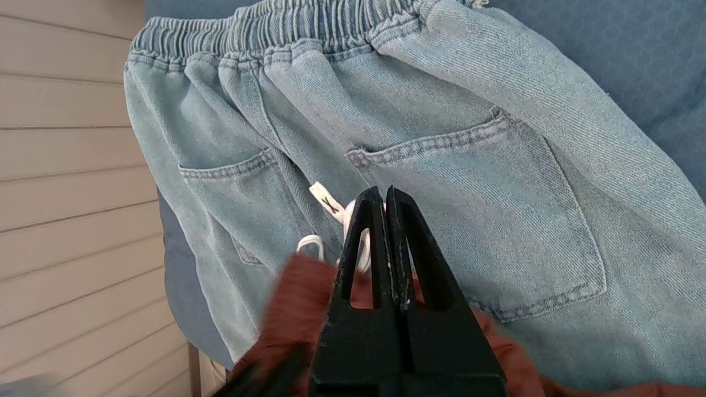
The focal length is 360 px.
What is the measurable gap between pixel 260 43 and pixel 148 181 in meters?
1.12

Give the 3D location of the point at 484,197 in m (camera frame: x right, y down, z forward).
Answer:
(0.076, -0.001, 0.208)

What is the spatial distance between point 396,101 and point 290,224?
0.442 feet

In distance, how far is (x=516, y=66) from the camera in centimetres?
17.8

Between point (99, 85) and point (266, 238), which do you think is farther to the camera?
point (99, 85)

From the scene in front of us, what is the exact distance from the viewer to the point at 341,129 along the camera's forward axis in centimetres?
24.0

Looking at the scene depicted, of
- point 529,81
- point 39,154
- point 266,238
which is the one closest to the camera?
point 529,81

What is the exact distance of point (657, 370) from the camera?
20.7cm

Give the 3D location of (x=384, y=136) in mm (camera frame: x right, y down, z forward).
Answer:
(18, -40, 226)

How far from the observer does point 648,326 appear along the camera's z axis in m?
0.20

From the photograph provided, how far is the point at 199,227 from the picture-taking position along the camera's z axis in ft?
1.18

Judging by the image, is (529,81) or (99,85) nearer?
(529,81)

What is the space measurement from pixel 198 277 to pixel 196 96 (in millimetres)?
194

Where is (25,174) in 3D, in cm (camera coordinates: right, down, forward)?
(-82.2, -6.3, 87.7)

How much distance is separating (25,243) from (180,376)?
0.88 meters

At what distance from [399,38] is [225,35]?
15.1 cm

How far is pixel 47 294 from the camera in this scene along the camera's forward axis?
0.99m

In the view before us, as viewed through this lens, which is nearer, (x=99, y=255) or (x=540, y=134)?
(x=540, y=134)

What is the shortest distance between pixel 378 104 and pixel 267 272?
212 millimetres

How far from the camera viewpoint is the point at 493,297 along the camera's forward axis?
233 mm

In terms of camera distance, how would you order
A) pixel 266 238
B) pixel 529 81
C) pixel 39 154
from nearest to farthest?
pixel 529 81 → pixel 266 238 → pixel 39 154

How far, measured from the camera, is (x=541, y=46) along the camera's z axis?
17.9cm

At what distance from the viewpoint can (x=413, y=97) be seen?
21.9 cm
